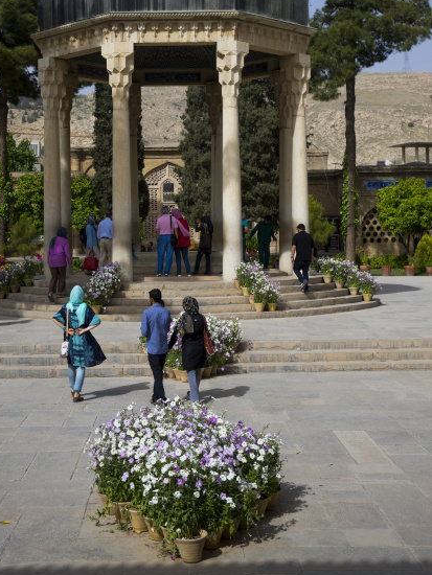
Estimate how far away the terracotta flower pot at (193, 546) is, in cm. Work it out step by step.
Opposite edges: (200, 530), (200, 561)
True span ≈ 20.1 cm
Span in pixels = 561 − 530 = 31 px
Focal length ≈ 750 px
Distance from the camera = focal length × true span / span in pixels = 750 × 20.1 / 31 = 486.3 cm
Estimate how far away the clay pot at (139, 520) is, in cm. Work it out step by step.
Opposite edges: (132, 507), (139, 533)
True span ≈ 19.2 cm
Span in pixels = √((139 − 132)² + (533 − 507)²) = 27 px
Distance from the camera = focal length × true span / span in pixels = 750 × 19.2 / 27 = 533.3 cm
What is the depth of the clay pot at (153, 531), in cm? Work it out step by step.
Opposite edges: (146, 518), (154, 540)
True span ≈ 16.4 cm
Span in pixels = √((154 − 146)² + (540 − 518)²) = 23 px
Distance from the camera = focal length × true span / span in pixels = 750 × 16.4 / 23 = 534.8 cm
